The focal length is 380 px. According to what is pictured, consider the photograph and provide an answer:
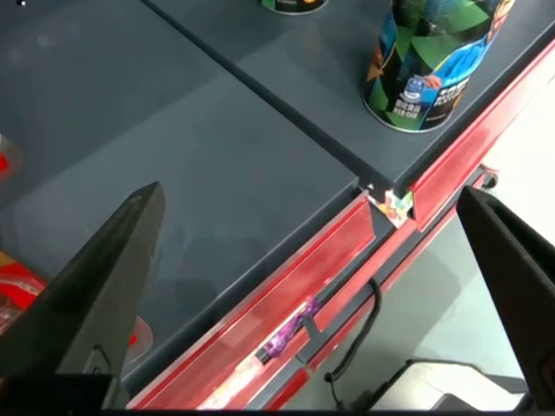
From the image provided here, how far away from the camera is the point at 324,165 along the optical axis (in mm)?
249

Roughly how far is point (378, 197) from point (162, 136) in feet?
0.500

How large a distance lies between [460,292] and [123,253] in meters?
1.226

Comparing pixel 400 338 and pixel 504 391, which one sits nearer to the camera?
pixel 504 391

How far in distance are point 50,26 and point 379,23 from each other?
0.273m

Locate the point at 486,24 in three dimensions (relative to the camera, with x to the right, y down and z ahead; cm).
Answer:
(11.1, -9.8, 20.1)

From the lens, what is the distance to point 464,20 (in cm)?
19.7

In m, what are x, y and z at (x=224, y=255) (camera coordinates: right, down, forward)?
(-0.030, 0.028, 0.216)

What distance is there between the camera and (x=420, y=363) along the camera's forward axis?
89.7 centimetres

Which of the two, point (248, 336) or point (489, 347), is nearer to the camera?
point (248, 336)

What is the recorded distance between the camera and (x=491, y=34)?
0.695 feet

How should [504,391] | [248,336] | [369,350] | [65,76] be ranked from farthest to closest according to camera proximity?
[369,350], [504,391], [65,76], [248,336]

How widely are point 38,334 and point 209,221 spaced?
0.512 ft

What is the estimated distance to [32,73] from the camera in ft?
0.944

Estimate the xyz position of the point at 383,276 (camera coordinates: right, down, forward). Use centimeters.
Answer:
(31.1, 20.3, 110.2)

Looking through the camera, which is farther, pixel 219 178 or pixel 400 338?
pixel 400 338

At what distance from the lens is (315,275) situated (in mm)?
237

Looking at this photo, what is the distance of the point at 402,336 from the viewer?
41.72 inches

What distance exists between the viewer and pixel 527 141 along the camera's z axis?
1422 mm

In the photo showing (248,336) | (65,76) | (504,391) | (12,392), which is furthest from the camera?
(504,391)

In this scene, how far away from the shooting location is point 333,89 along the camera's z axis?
0.931ft

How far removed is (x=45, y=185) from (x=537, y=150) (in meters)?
1.629

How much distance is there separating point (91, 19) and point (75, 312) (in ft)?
1.050
